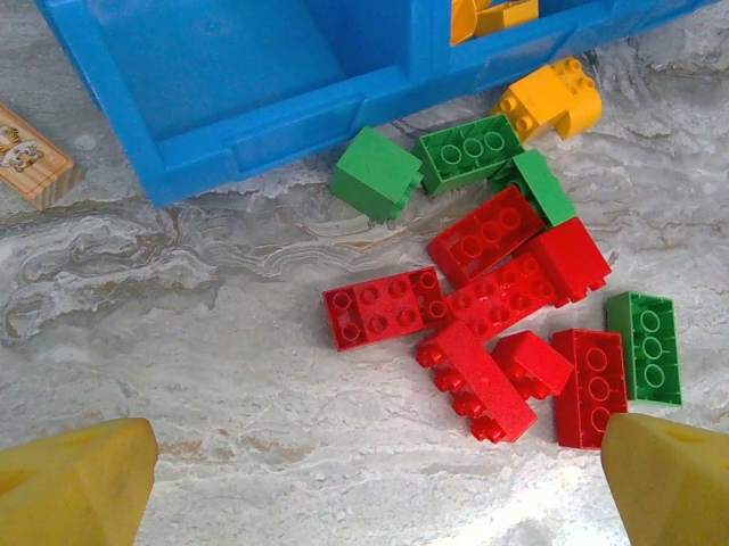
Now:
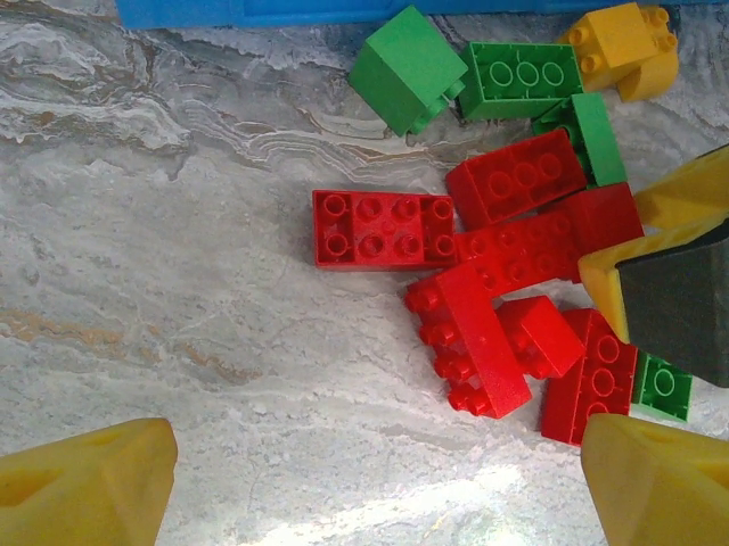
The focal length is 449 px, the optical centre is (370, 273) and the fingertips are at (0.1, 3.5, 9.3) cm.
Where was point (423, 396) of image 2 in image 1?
[450, 434]
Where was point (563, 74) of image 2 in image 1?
[503, 139]
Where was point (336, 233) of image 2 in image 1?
[348, 323]
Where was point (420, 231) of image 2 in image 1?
[415, 302]
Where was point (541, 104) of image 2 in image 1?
[490, 169]
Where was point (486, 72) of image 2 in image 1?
[439, 156]
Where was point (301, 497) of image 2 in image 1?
[369, 542]
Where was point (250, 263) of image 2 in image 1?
[286, 360]
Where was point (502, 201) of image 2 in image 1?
[477, 259]
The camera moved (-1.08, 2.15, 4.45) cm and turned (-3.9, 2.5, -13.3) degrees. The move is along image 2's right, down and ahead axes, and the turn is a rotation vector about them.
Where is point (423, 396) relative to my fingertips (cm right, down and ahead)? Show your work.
Match in image 1: (450, 434)
Lens distortion: small
Without the rotation = (450, 434) rotated by (3.9, -2.5, 13.3) degrees = (394, 411)
Shift in x = 394 - 423 = -29 px
Pixels from centre = 394 - 370 = 24 px
Depth = (focal length * move right - pixels from centre * move ahead) / shift = (449 * (-1.08) - 24 * 4.45) / (-29) = (-484.92 - 106.8) / (-29) = -591.72 / (-29) = 20.4 cm
Right of the camera = (x - centre x) * depth / focal length = (423 - 370) * 20.4 / 449 = 2.4 cm
Down from the camera = (y - centre y) * depth / focal length = (396 - 273) * 20.4 / 449 = 5.6 cm
From the fingertips = (right, down, depth) - fingertips = (2.4, 5.6, 20.4) - (0.1, 3.5, 9.3) = (2.3, 2.1, 11.1) cm
Between the fingers? no
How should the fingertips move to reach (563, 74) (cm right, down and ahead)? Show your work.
Match in image 1: (503, 139)
Lens distortion: small
Without the rotation = (503, 139) rotated by (3.9, -2.5, 13.3) degrees = (515, 140)
Shift in y = 140 - 74 = 66 px
Pixels from centre = 140 - 273 = -133 px
Depth = (focal length * move down - pixels from centre * move ahead) / shift = (449 * 2.15 - (-133) * 4.45) / 66 = (965.35 - (-591.85)) / 66 = 1557.2 / 66 = 23.6 cm
Right of the camera: about 10.3 cm
Down from the camera: about -10.6 cm
From the fingertips = (right, down, depth) - fingertips = (10.3, -10.6, 23.6) - (0.1, 3.5, 9.3) = (10.2, -14.1, 14.3) cm
Between the fingers? no
